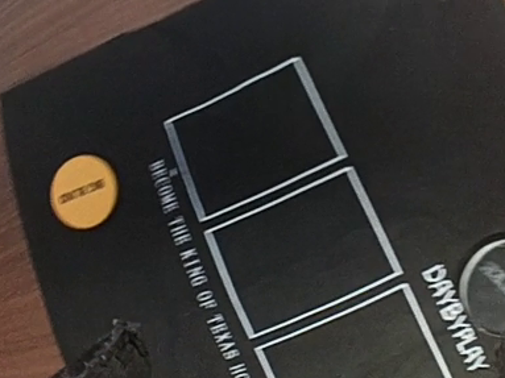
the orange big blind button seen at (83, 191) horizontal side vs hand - Left
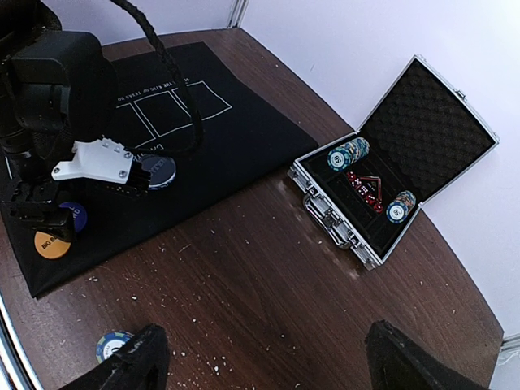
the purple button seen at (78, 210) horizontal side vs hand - Left
